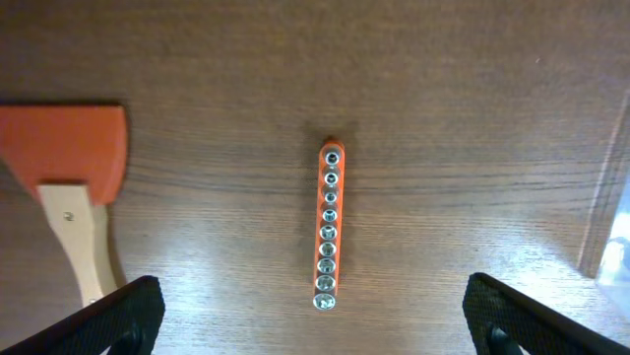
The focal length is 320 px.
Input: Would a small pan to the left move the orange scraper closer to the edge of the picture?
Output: no
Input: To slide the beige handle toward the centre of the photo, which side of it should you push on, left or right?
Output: left
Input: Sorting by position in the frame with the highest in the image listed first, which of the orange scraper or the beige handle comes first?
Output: the orange scraper
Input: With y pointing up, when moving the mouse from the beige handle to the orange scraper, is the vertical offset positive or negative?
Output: positive
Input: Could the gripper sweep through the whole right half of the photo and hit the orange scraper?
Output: no
